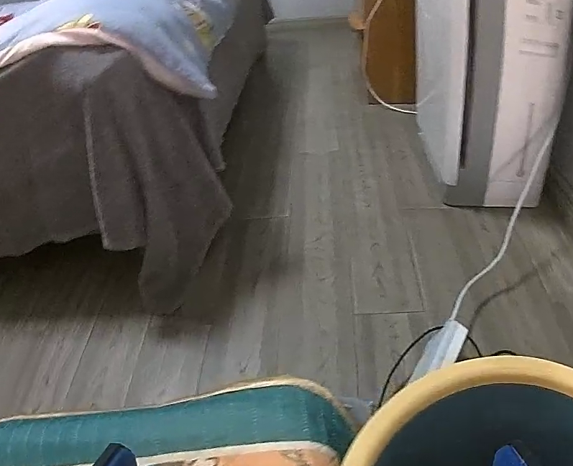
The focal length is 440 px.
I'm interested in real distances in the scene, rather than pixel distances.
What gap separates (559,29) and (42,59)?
0.879 m

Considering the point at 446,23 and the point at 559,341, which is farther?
the point at 446,23

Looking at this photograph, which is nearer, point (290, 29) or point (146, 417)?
point (146, 417)

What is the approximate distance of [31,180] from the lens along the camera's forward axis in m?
0.670

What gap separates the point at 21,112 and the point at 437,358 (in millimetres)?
736

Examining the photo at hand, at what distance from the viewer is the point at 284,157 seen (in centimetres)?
118.0

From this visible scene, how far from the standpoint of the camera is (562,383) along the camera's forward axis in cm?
26.9

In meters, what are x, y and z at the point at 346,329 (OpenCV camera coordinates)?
(0.094, 0.149, 0.675)

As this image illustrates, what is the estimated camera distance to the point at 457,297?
2.295 ft

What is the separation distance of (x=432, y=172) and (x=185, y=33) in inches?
25.67

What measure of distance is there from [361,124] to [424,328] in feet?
2.703

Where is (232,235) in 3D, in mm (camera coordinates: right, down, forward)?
(-111, 4, 917)

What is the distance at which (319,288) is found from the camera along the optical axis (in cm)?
75.8

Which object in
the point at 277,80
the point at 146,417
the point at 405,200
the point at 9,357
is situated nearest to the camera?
the point at 146,417

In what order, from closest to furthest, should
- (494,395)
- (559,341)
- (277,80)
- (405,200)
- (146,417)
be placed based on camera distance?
(494,395) < (146,417) < (559,341) < (405,200) < (277,80)

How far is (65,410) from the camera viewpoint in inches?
24.01

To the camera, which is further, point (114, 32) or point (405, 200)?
point (405, 200)

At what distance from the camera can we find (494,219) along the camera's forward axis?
86.8cm

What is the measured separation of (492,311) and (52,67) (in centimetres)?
80.6

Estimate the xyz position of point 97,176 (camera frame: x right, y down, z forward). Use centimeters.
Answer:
(-28.1, -9.5, 62.2)

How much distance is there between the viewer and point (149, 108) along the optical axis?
25.99 inches

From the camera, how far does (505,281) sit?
2.353ft

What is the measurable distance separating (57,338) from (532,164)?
1.008m
